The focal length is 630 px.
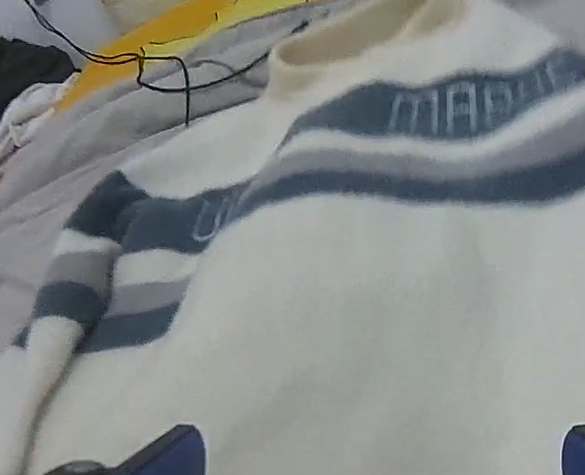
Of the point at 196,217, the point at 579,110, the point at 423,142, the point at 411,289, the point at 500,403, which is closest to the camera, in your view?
the point at 500,403

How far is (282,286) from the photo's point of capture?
31.2cm

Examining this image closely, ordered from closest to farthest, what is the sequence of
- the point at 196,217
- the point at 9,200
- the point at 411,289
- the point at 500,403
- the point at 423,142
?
the point at 500,403
the point at 411,289
the point at 423,142
the point at 196,217
the point at 9,200

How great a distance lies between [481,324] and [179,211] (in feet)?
0.95

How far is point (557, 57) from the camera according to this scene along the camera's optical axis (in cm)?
40.2

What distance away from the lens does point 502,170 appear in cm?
33.6

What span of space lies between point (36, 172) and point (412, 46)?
20.88 inches

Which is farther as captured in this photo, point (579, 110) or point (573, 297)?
point (579, 110)

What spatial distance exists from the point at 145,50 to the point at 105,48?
0.670ft

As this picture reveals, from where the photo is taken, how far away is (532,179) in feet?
1.05

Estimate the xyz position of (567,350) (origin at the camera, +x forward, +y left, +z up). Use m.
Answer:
(0.242, -0.113, -0.046)

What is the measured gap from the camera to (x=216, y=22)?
90.6cm

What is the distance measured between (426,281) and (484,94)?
185mm

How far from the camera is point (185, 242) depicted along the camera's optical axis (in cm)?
46.2

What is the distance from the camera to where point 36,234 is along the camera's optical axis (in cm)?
68.1

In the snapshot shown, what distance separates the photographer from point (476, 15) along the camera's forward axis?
53.1cm

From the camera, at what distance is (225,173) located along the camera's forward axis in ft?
1.77

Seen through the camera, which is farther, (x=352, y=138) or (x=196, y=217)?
(x=196, y=217)

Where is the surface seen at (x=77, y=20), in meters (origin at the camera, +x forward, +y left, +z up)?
(1.291, 0.481, 0.476)

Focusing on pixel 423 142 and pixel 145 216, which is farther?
pixel 145 216

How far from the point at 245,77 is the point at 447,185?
0.43 meters

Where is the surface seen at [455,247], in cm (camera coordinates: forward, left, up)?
(29.9, -7.8, -0.5)

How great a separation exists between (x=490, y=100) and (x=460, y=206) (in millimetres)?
121
